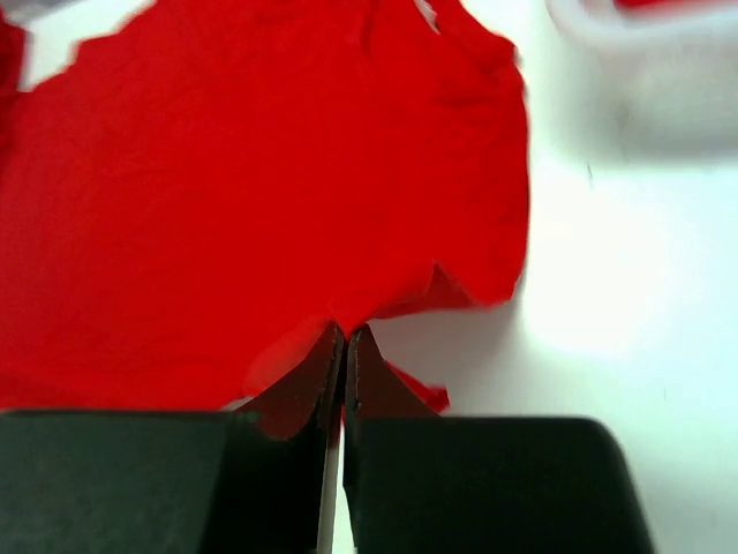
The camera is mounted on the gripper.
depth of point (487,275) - 29.9 centimeters
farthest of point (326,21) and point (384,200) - Point (326,21)
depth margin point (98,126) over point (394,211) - 15.7 centimeters
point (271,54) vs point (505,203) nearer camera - Point (505,203)
